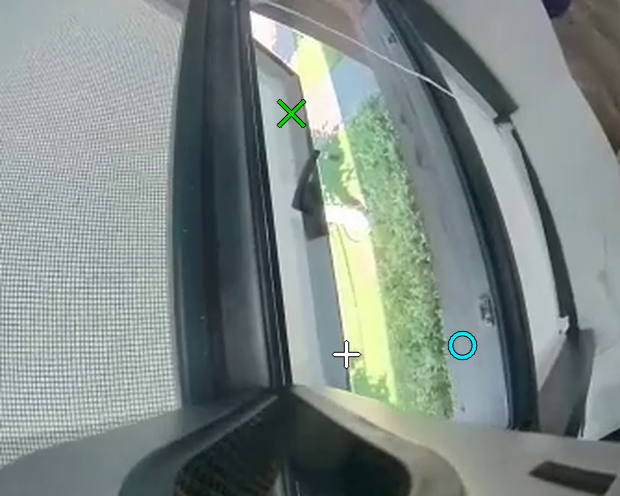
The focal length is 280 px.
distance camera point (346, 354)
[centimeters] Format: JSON {"value_cm": 50.6}
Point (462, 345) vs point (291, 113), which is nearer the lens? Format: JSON {"value": "point (462, 345)"}
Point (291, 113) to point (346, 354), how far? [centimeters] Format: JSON {"value_cm": 56.0}
